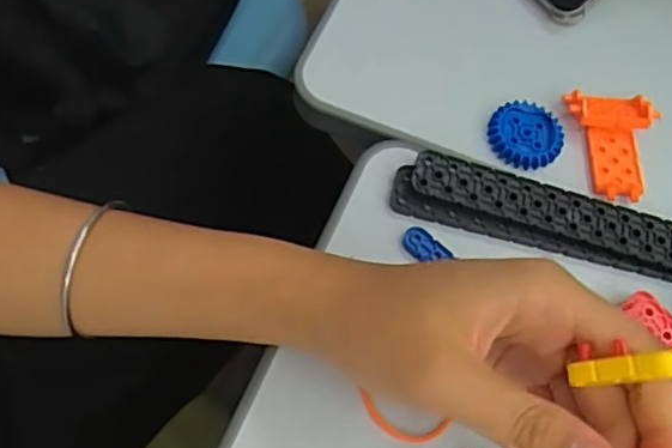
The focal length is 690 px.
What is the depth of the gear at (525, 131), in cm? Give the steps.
Edges: (486, 136), (564, 136)
Real span ~ 4.2 cm
Span in pixels = 564 - 486 = 78 px
Distance from the camera = focal length * real span / span in pixels = 690 * 4.2 / 78 = 37.2 cm
